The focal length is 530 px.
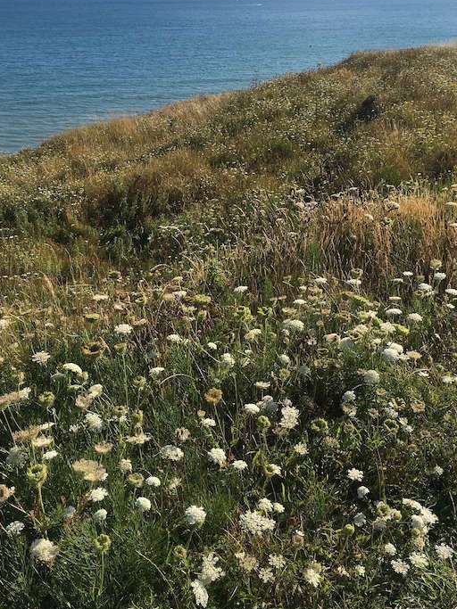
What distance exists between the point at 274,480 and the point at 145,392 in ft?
3.48

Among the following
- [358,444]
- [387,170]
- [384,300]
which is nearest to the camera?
[358,444]

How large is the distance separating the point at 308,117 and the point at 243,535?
1408cm

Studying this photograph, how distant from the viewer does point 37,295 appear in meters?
6.38

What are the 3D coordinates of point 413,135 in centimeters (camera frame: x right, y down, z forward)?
(390, -355, 1101)

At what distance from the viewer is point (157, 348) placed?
13.5 ft

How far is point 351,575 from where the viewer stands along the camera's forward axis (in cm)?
255

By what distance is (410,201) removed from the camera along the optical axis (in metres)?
6.36

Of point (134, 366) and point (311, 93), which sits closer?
point (134, 366)

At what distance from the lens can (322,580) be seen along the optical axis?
2.51 m

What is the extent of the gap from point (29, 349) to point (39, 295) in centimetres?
258

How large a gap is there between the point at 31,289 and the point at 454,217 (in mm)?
5029

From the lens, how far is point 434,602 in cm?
249

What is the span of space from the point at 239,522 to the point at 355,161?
30.1ft

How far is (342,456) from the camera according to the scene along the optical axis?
311cm

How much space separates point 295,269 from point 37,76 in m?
58.1

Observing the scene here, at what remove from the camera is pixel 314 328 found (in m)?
4.05

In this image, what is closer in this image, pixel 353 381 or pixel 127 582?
pixel 127 582

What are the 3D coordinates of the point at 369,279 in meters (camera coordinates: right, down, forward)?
(1.39, -0.25, 5.27)

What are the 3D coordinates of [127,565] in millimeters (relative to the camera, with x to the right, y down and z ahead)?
(-455, 1167, 2464)

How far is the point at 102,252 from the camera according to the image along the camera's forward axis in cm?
938

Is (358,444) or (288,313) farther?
(288,313)

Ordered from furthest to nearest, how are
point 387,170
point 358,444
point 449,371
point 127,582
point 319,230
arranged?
point 387,170
point 319,230
point 449,371
point 358,444
point 127,582
